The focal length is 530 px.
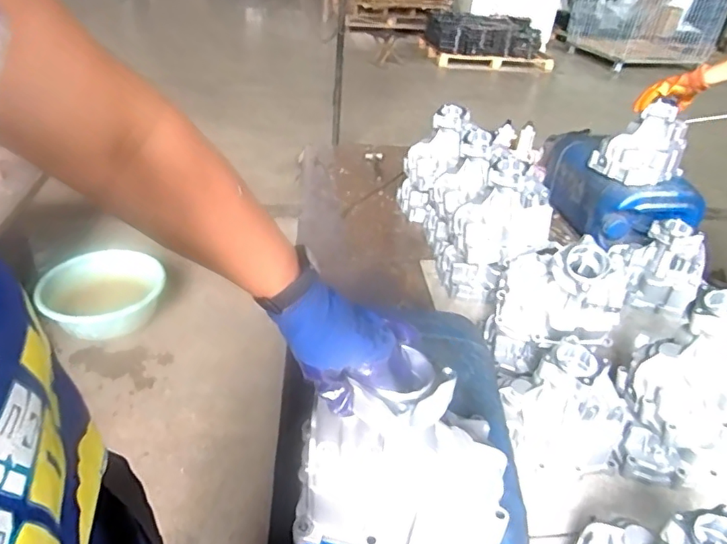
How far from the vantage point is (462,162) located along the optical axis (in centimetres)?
143.4

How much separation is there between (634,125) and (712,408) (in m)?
0.922

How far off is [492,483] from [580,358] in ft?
1.382

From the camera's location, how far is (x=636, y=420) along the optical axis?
0.924m

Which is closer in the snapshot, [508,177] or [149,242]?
[508,177]

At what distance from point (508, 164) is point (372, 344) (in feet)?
2.853

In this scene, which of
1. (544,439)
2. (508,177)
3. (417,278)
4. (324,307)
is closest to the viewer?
(324,307)

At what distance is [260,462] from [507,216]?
901 mm

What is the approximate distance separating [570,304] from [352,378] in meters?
0.639

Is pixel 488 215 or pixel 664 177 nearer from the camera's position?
pixel 488 215

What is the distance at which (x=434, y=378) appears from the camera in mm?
513

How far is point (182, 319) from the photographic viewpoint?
6.845 ft

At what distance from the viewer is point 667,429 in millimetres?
849

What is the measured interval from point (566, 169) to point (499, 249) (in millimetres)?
644

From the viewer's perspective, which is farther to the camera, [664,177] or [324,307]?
[664,177]

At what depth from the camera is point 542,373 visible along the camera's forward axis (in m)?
0.895

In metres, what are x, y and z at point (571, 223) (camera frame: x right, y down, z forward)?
(0.667, -0.156, 1.687)

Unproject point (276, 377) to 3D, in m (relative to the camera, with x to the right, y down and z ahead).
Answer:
(-0.269, 0.327, 1.629)

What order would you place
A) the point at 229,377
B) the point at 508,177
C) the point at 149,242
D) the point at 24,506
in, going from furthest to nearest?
the point at 149,242 → the point at 229,377 → the point at 508,177 → the point at 24,506

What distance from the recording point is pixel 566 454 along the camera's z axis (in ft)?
2.948

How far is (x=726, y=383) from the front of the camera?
0.845 m

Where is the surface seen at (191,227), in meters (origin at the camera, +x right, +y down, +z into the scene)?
(-0.121, -0.031, 0.369)

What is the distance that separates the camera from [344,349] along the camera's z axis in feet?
1.544
